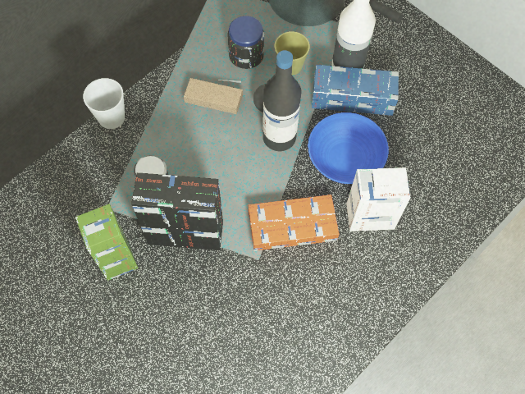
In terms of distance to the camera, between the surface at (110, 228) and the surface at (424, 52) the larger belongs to the surface at (424, 52).
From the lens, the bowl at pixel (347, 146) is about 153 centimeters away.
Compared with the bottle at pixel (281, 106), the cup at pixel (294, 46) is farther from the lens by 25 centimeters.
